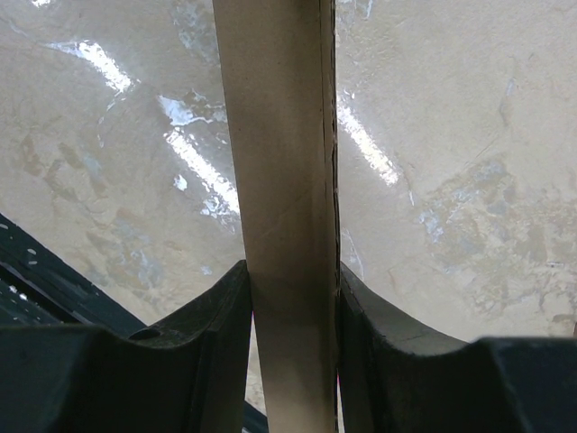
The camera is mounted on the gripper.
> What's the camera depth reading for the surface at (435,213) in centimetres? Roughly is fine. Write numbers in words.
Twenty-seven centimetres.
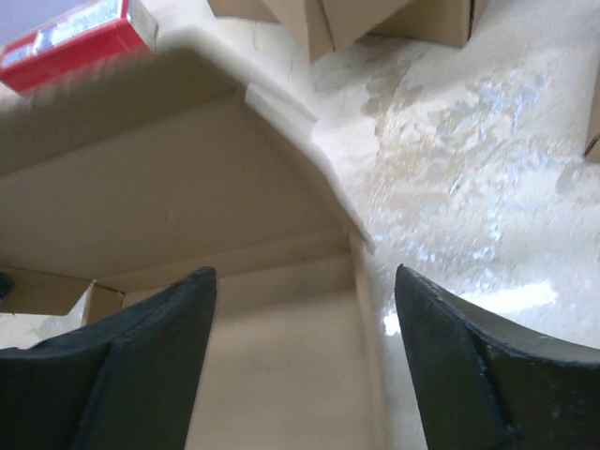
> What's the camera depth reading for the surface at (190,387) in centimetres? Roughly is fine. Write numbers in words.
Twelve centimetres.
